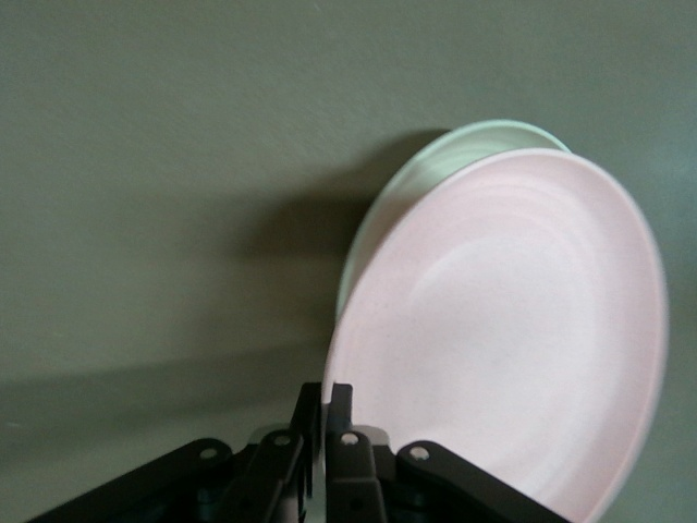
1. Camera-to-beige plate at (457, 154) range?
20.8 centimeters.
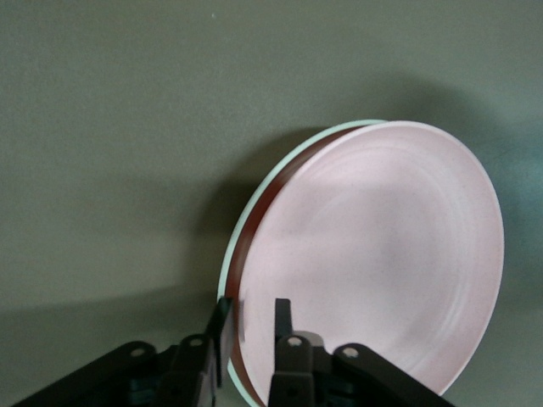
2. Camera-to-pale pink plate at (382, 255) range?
21.5 centimeters.
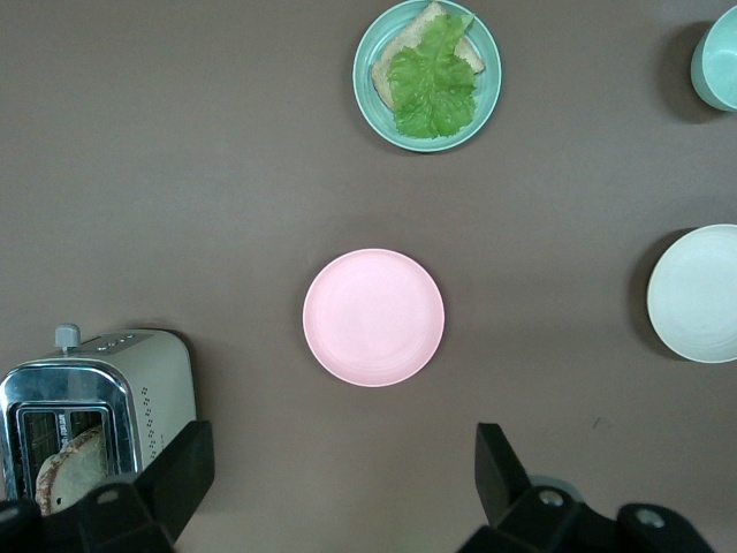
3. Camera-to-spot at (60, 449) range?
51.4 centimeters.
